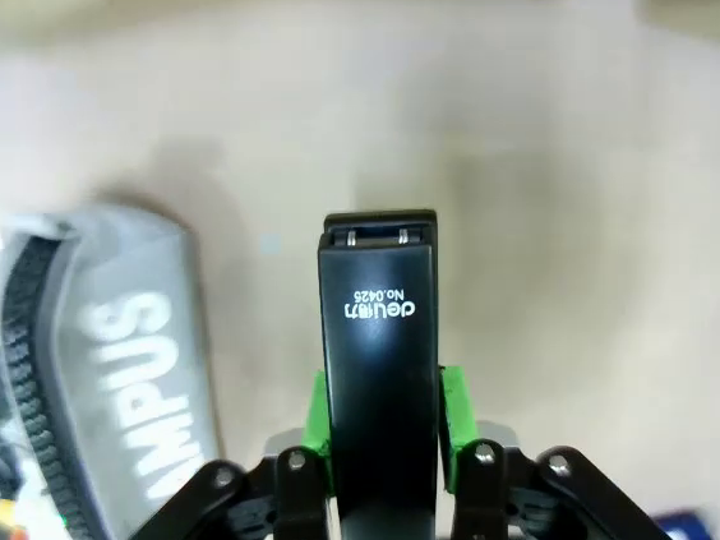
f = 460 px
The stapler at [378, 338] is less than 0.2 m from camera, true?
Yes.
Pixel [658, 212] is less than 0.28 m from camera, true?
Yes.
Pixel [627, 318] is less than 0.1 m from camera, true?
No.
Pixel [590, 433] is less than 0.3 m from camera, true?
Yes.
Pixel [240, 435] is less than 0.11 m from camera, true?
No.
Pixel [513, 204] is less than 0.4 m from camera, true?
Yes.
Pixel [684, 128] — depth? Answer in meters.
About 0.151 m.
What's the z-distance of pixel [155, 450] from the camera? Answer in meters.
About 0.213 m.
